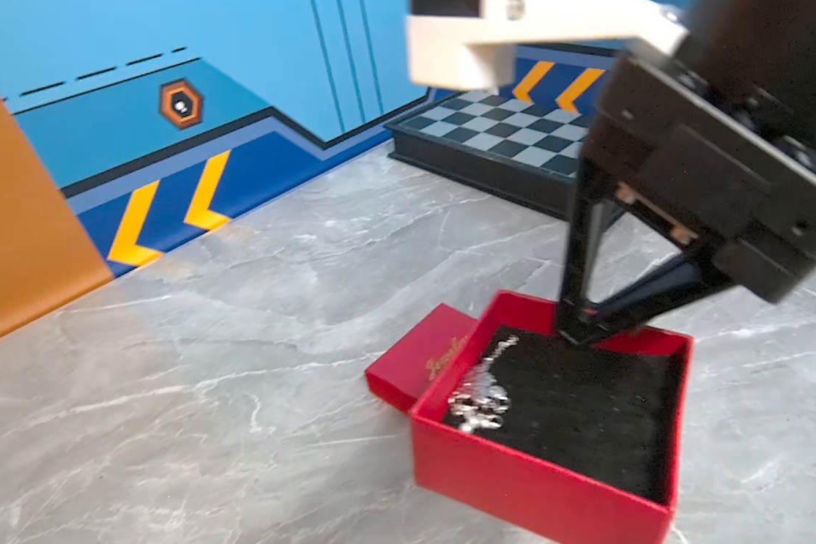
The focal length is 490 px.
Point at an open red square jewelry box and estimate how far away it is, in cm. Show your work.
Pixel: (546, 502)
Edge pixels: (446, 366), (679, 464)
Span in the image = √((679 − 446)² + (464 − 366)²) = 253 px
Actual span ≈ 8.4 cm
Depth = focal length × actual span / span in the image = 490 × 8.4 / 253 = 16.3 cm
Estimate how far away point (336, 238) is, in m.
0.509
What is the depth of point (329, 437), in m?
0.328
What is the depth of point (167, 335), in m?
0.415
